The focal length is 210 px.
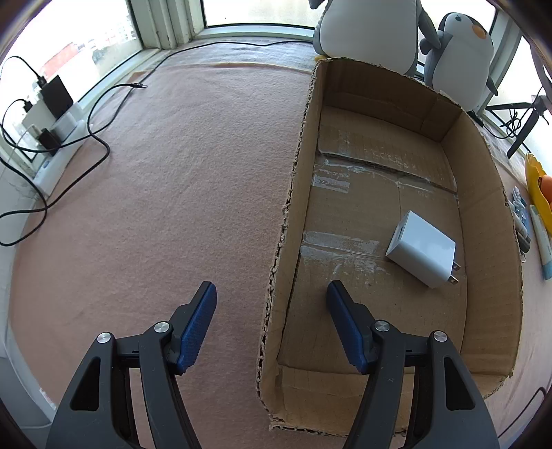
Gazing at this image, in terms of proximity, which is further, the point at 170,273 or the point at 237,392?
the point at 170,273

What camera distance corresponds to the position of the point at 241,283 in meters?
0.13

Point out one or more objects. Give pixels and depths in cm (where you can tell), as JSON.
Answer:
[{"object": "white wall charger", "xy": [421, 254], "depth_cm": 10.9}, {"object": "open cardboard box", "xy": [490, 221]}]

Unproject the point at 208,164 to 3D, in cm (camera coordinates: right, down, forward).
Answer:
(-5.4, -5.5, 17.0)

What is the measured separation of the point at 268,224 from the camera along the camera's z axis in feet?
0.49

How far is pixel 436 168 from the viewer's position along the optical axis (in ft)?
0.54

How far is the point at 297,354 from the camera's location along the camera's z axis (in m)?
0.11

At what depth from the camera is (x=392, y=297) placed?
0.399 feet

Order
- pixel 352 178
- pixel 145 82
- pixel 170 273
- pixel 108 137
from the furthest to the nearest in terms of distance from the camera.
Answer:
1. pixel 145 82
2. pixel 108 137
3. pixel 352 178
4. pixel 170 273

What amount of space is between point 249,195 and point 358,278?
98mm

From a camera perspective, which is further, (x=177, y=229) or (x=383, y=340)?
(x=177, y=229)

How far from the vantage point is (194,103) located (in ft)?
0.69

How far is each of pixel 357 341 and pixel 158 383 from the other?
72mm

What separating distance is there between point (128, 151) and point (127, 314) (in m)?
0.17

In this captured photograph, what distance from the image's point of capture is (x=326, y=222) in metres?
0.14

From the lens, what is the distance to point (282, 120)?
19.1 centimetres

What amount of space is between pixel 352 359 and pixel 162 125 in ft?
0.86

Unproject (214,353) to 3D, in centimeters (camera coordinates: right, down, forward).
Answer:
(-3.6, 7.9, 11.5)
